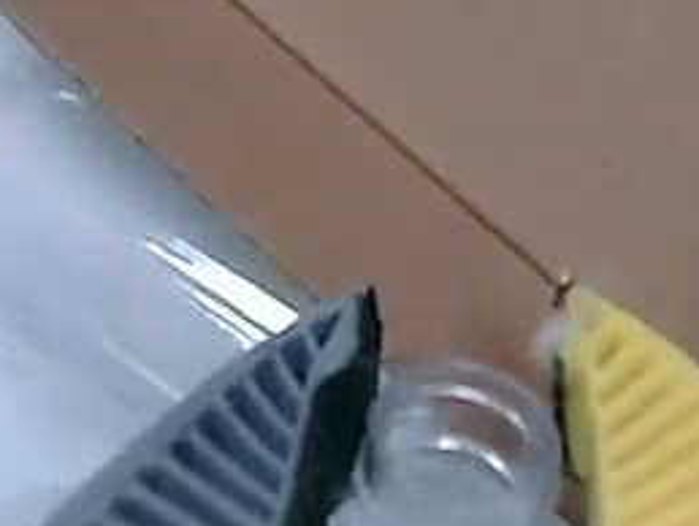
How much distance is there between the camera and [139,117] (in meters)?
0.151

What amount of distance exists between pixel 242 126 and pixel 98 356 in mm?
64

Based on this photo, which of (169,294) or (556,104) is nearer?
(556,104)

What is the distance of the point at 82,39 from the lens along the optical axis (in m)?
0.158

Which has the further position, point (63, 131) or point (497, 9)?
point (63, 131)

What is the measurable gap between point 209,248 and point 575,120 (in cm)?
6.5

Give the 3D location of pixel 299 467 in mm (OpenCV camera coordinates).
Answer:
(-4, 17, 108)

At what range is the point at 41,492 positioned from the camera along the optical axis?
21.7 cm

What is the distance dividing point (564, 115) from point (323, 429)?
2.80 inches

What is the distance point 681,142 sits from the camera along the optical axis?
162 millimetres

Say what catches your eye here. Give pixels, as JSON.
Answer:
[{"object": "bottle", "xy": [434, 502]}]

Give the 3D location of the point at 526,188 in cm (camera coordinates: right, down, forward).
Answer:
(2.5, -1.0, 17.1)

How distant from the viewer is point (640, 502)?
106 millimetres

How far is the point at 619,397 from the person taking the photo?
119mm

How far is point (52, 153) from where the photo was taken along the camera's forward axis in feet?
0.693

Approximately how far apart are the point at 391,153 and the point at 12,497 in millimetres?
92

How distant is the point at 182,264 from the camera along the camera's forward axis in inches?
7.98
